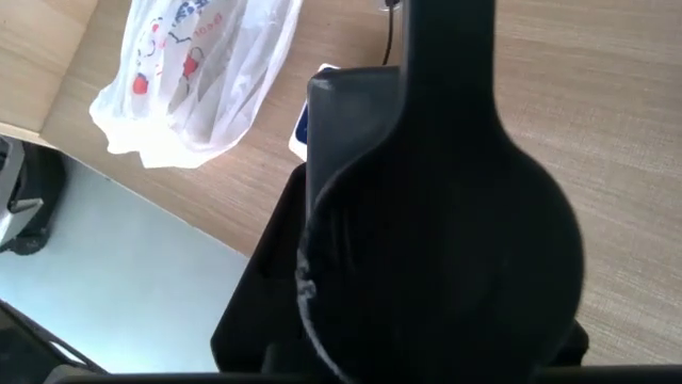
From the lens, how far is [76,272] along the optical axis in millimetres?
1560

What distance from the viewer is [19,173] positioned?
143.2 cm

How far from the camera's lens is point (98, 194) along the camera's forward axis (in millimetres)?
1595

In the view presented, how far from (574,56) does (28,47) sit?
845 mm

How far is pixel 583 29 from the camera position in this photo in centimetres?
37.4

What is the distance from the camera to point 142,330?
138.2 cm

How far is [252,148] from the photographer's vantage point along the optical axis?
1.595ft

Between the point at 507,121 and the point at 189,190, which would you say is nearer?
the point at 507,121

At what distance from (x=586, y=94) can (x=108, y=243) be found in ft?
5.833

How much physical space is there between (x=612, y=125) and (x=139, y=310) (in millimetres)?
1622

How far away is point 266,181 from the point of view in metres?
0.467

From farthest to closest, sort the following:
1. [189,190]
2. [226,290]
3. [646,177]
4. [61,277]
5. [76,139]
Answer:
[61,277]
[226,290]
[76,139]
[189,190]
[646,177]

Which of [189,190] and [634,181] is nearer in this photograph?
[634,181]

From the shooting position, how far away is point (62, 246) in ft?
5.320

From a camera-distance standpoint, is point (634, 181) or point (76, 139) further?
point (76, 139)

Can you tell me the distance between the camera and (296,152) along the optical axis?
1.319 feet

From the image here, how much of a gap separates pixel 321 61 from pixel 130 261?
4.620 ft

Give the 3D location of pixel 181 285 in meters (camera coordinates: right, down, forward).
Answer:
(-0.632, 0.374, 1.371)

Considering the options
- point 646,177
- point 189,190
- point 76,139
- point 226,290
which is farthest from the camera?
point 226,290

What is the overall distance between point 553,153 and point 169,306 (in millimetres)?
1437

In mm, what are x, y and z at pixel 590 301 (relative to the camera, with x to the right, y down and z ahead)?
(231, 103, 325)

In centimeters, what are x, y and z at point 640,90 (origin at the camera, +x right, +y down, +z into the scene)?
(29.4, -9.9, 34.5)

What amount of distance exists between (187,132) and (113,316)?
1.332 m
